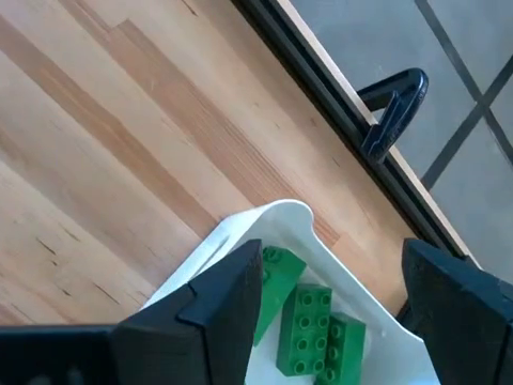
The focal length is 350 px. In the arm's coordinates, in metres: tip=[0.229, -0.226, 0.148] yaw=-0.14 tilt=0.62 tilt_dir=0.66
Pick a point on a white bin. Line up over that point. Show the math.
White bin: at (288, 214)
Where the gripper would land: (231, 234)
Gap right in the picture ≈ 0.025 m
Gap up in the picture ≈ 0.013 m
Picture right, in the arm's axes = (cos(yaw), sin(yaw)) = (cos(-0.14), sin(-0.14)) = (0.990, -0.140)
Picture up, in the arm's axes = (-sin(yaw), cos(yaw)) = (0.140, 0.990)
Move = gap right × picture right + gap up × picture up = 0.025 × (0.990, -0.140) + 0.013 × (0.140, 0.990) = (0.027, 0.009) m
Target = tip + move = (0.229, -0.226) + (0.027, 0.009) = (0.256, -0.217) m
Length of the move = √(0.027² + 0.009²) = 0.028 m
Already lined up (within 0.02 m)? 0.028 ≥ 0.02, so no
